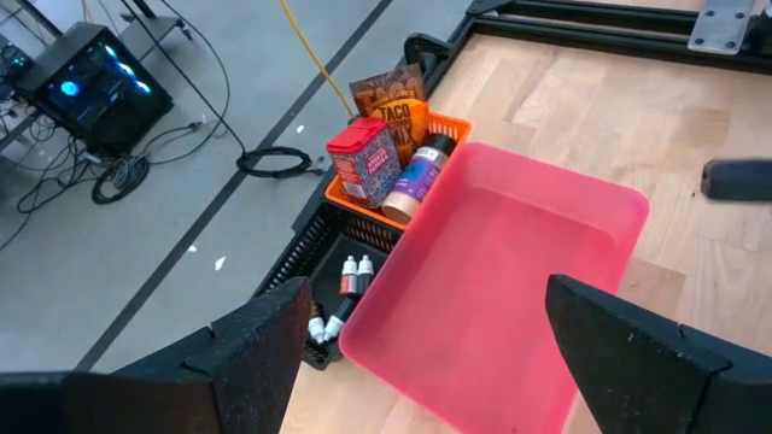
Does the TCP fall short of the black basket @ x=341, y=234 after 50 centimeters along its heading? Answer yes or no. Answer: No
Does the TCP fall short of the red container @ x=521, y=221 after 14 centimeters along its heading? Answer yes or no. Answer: Yes
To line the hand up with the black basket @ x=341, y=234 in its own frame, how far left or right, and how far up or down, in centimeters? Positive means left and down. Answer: [6.8, 12.0]
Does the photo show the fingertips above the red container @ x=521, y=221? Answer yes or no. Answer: No
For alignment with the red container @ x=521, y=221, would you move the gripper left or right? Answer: right
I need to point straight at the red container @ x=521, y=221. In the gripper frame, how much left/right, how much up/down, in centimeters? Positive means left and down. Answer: [-13.3, 9.0]
